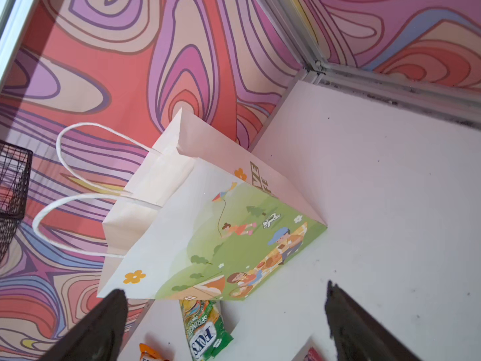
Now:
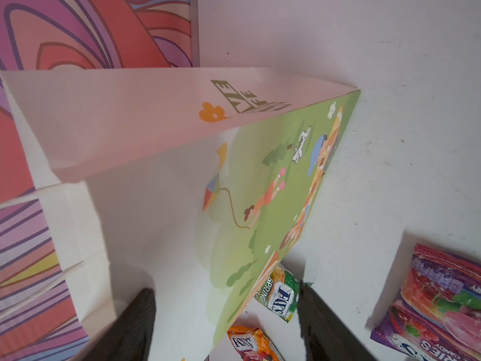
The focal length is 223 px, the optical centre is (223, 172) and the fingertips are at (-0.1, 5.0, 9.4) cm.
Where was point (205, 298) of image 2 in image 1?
[178, 250]
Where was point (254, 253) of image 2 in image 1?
[213, 257]
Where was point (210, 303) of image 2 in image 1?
[177, 257]
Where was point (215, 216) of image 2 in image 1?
[213, 209]
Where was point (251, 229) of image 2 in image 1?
[221, 239]
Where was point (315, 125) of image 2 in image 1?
[284, 217]
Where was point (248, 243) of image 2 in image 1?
[215, 246]
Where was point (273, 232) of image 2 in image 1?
[230, 258]
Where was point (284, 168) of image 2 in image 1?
[256, 223]
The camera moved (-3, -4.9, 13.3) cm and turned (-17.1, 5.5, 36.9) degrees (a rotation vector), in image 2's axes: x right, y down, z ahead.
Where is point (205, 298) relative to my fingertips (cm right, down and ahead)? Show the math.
In image 1: (178, 250)
Lens distortion: small
Without the rotation = (178, 250) rotated by (17.1, -5.5, -36.9) degrees = (194, 202)
Disparity in y = 202 − 298 = -96 px
Pixels from centre = 202 − 172 = 30 px
Depth = (focal length × move down − pixels from centre × move ahead) ÷ disparity = (223 × (-4.9) − 30 × 13.3) ÷ (-96) = (-1092.7 − 399) ÷ (-96) = -1491.7 ÷ (-96) = 15.5 cm
Right of the camera ≈ -1.2 cm
Down from the camera ≈ 8.2 cm
From the fingertips = (right, down, depth) − fingertips = (-1.2, 8.2, 15.5) − (-0.1, 5.0, 9.4) = (-1.1, 3.2, 6.1) cm
Would closing now pinch that exact spot? no
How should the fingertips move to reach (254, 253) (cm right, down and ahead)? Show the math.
In image 1: (213, 257)
Lens distortion: small
Without the rotation = (213, 257) rotated by (17.1, -5.5, -36.9) degrees = (224, 187)
Disparity in y = 187 − 253 = -66 px
Pixels from centre = 187 − 172 = 15 px
Depth = (focal length × move down − pixels from centre × move ahead) ÷ disparity = (223 × (-4.9) − 15 × 13.3) ÷ (-66) = (-1092.7 − 199.5) ÷ (-66) = -1292.2 ÷ (-66) = 19.6 cm
Right of the camera ≈ 2.8 cm
Down from the camera ≈ 6.6 cm
From the fingertips = (right, down, depth) − fingertips = (2.8, 6.6, 19.6) − (-0.1, 5.0, 9.4) = (2.9, 1.6, 10.2) cm
Would closing now pinch that exact spot? no
